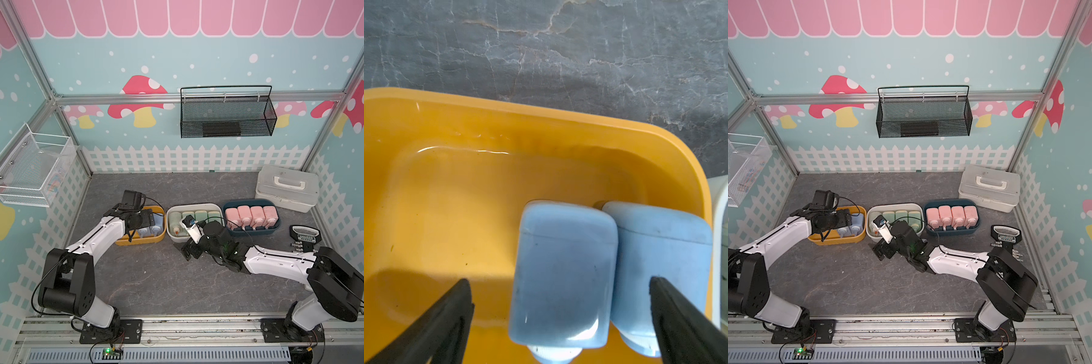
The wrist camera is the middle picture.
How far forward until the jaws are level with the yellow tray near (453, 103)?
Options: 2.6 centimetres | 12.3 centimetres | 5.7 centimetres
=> 5.7 centimetres
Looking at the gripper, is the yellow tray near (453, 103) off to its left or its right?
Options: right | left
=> left
